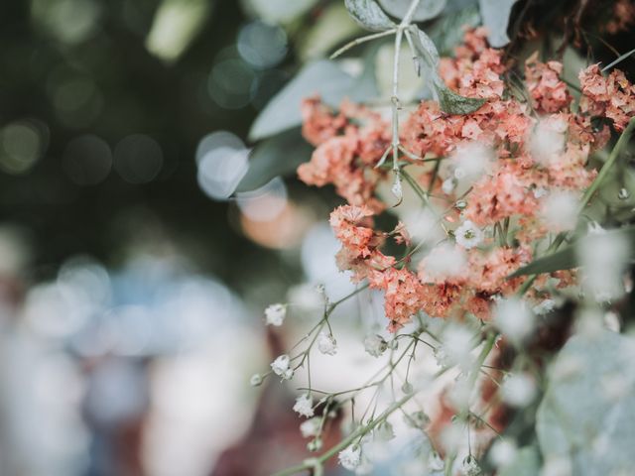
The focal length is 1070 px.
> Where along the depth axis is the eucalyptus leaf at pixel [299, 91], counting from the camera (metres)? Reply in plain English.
About 0.365m from the camera.
